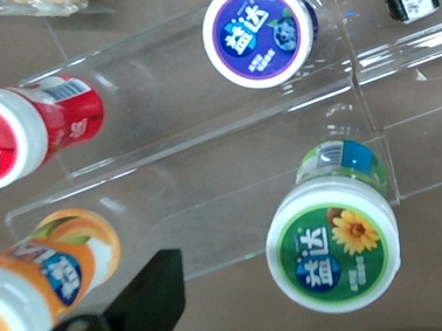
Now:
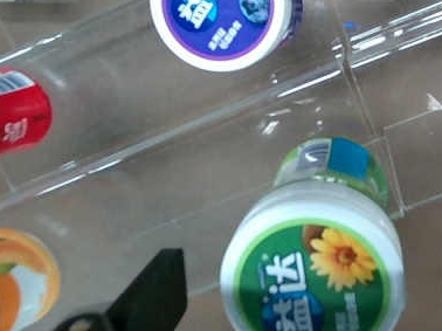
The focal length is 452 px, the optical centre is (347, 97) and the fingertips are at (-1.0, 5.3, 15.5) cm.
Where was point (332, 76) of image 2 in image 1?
[344, 91]
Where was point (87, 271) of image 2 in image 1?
[142, 244]
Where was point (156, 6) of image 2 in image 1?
[207, 37]
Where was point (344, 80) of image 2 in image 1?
[353, 93]
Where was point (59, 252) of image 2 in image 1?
[119, 228]
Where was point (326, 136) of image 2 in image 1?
[338, 139]
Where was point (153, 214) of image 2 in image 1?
[197, 197]
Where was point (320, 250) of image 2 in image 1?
[339, 225]
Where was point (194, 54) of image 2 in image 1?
[237, 74]
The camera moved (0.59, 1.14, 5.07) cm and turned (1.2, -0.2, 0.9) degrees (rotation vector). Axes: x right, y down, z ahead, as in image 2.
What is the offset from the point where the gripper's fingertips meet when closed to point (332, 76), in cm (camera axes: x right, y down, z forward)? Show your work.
Match in image 1: (344, 91)
Lens distortion: small
Corrected for the turn = (344, 91) rotated by (-1.2, 0.2, -0.9) degrees = (346, 101)
Shift in y = 101 - 76 = 25 px
Pixels from centre = 101 - 97 = 4 px
Depth = (focal length × move down - pixels from centre × move ahead) / shift = (452 × 1.14 - 4 × 5.07) / 25 = (515.28 - 20.28) / 25 = 495 / 25 = 19.8 cm
Right of the camera = (x - centre x) × depth / focal length = (332 - 347) × 19.8 / 452 = -0.7 cm
Down from the camera = (y - centre y) × depth / focal length = (76 - 97) × 19.8 / 452 = -0.9 cm
Offset = (right, down, depth) - fingertips = (-0.7, -0.9, 19.8) - (-1.0, 5.3, 15.5) = (0.3, -6.2, 4.3) cm
Between the fingers? no
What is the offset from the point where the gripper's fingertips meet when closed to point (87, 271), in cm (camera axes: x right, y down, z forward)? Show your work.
Match in image 1: (142, 244)
Lens distortion: small
Corrected for the turn = (142, 244) rotated by (-1.2, 0.2, -0.9) degrees = (145, 258)
Shift in x = 145 - 87 = 58 px
Pixels from centre = 145 - 347 = -202 px
Depth = (focal length × move right - pixels from centre × move ahead) / shift = (452 × 0.59 - (-202) × 5.07) / 58 = (266.68 - (-1024.14)) / 58 = 1290.82 / 58 = 22.3 cm
Right of the camera ≈ -13.1 cm
Down from the camera ≈ 8.7 cm
Offset = (right, down, depth) - fingertips = (-13.1, 8.7, 22.3) - (-1.0, 5.3, 15.5) = (-12.1, 3.4, 6.8) cm
Between the fingers? no
